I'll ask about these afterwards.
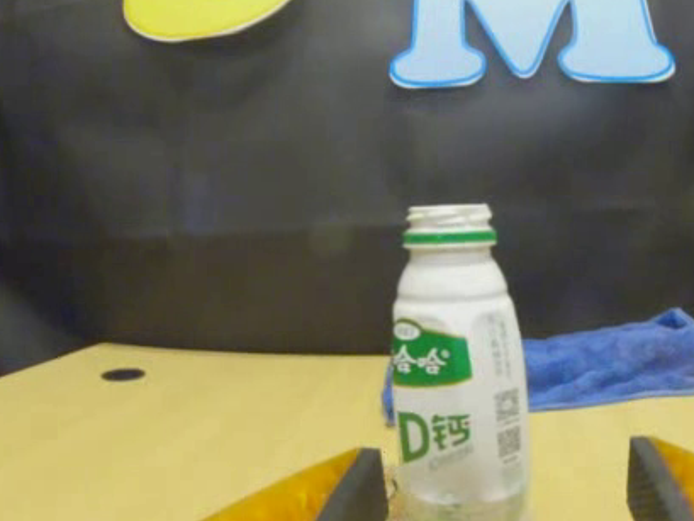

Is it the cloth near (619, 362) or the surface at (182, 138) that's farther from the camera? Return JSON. {"result": "surface at (182, 138)"}
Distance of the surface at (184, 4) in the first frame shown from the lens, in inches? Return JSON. {"result_in": 25.1}
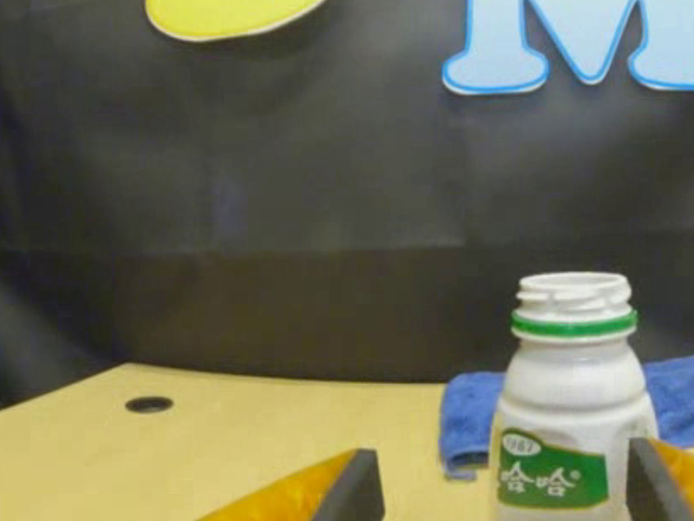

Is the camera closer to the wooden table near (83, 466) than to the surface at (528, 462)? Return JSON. {"result": false}
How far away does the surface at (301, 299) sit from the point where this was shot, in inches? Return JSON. {"result_in": 24.1}
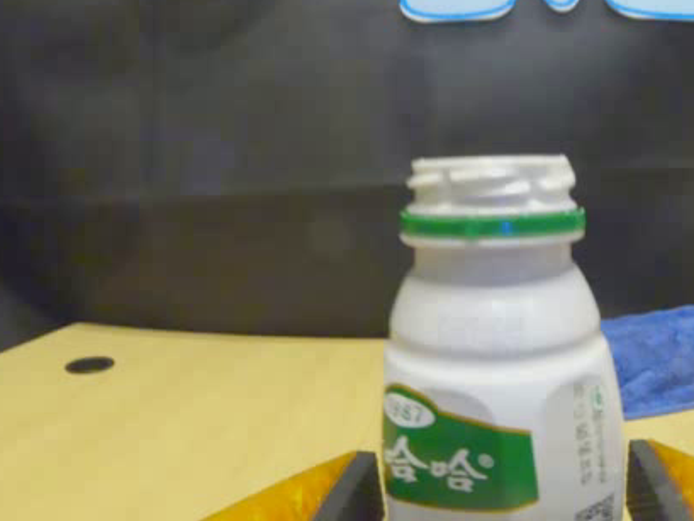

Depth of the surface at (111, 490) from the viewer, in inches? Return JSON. {"result_in": 10.9}
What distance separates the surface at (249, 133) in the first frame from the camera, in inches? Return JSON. {"result_in": 25.4}
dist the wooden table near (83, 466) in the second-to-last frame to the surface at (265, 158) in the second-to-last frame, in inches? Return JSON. {"result_in": 15.9}
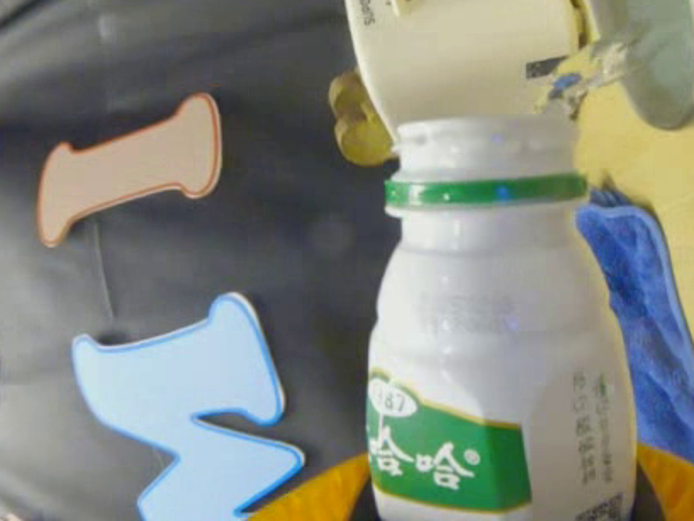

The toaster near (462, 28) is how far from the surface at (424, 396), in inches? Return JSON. {"result_in": 14.3}
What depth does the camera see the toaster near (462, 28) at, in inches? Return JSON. {"result_in": 14.6}
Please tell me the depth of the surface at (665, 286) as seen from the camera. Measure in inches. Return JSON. {"result_in": 12.6}
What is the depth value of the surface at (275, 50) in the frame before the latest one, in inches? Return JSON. {"result_in": 20.4}
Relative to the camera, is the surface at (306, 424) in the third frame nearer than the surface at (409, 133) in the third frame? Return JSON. {"result": true}
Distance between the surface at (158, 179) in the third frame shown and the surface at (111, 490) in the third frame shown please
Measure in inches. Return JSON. {"result_in": 15.3}
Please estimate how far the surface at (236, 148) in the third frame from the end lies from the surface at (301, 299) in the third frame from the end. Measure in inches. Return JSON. {"result_in": 8.0}
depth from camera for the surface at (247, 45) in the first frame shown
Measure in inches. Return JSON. {"result_in": 25.0}
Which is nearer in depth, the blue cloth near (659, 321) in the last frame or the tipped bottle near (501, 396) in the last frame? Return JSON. {"result": "tipped bottle"}
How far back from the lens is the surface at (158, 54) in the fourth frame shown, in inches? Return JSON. {"result_in": 27.3}
